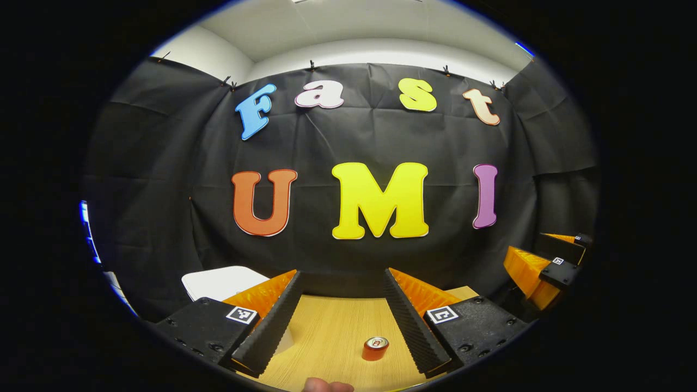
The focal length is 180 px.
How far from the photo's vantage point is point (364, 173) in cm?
58.9

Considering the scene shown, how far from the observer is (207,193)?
0.622 m

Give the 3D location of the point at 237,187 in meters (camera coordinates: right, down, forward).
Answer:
(-0.459, -0.062, 0.633)

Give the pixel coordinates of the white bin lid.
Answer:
(218, 282)

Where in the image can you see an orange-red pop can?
[375,348]

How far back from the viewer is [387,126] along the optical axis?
59.4 cm

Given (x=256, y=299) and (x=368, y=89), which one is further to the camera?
(x=368, y=89)

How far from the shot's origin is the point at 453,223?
560 mm

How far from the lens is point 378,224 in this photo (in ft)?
1.887

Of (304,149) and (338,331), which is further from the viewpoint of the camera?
(304,149)

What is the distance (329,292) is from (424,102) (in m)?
1.000

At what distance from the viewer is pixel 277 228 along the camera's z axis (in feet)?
1.984

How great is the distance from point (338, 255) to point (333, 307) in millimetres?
269

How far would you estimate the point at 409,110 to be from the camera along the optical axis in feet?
1.944

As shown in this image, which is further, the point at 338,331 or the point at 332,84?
the point at 332,84

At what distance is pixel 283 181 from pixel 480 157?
31.92 inches

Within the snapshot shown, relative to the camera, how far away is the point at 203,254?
1.978 ft

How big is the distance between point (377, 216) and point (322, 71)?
83.5 centimetres

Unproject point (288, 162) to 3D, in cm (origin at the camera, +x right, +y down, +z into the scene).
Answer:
(-22.6, -16.9, 63.9)
